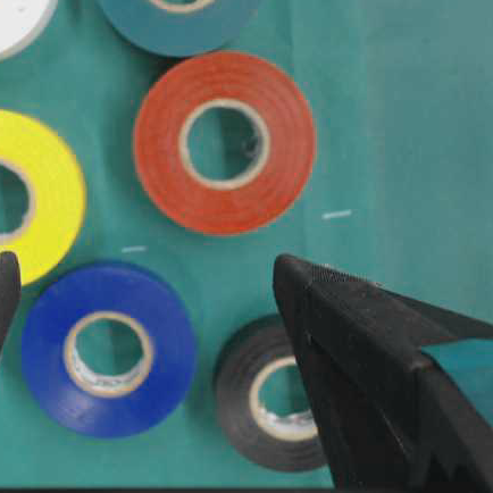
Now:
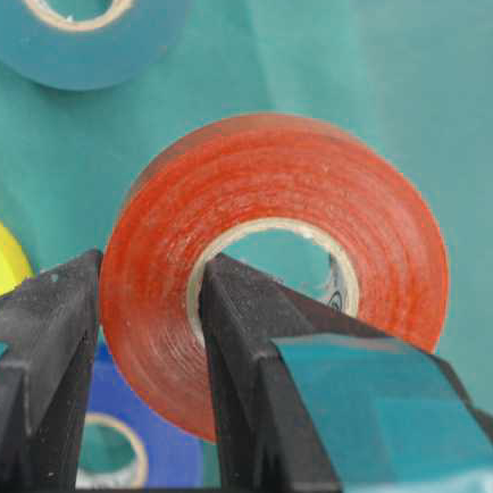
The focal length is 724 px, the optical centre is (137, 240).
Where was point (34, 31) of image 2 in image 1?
[139, 3]
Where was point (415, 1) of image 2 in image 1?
[410, 47]
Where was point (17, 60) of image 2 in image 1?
[122, 22]
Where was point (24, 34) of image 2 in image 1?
[131, 4]
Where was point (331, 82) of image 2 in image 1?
[340, 92]
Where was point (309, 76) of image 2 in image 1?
[326, 84]
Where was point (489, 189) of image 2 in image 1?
[438, 195]
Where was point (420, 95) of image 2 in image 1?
[402, 116]
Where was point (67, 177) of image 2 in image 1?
[130, 123]
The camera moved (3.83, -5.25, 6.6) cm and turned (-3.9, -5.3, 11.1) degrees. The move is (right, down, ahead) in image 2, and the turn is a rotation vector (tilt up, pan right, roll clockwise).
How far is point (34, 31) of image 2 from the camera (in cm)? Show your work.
Match in image 1: (139, 3)
Lens distortion: small
Without the rotation = (139, 3) rotated by (3.9, 5.3, -11.1) degrees = (155, -55)
Shift in x = 155 - 34 = 121 px
Pixels from centre = 155 - 137 = 18 px
Depth = (focal length * move right - pixels from centre * move ahead) / shift = (724 * 3.83 - 18 * 6.6) / 121 = (2772.92 - 118.8) / 121 = 2654.12 / 121 = 21.9 cm
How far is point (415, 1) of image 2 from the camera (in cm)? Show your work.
Match in image 1: (410, 47)
Lens distortion: small
Without the rotation = (410, 47) rotated by (3.9, 5.3, -11.1) degrees = (446, -74)
Shift in y = -74 - 1 = -75 px
Pixels from centre = -74 - 240 = -314 px
Depth = (focal length * move down - pixels from centre * move ahead) / shift = (724 * (-5.25) - (-314) * 6.6) / (-75) = (-3801 - (-2072.4)) / (-75) = -1728.6 / (-75) = 23.0 cm
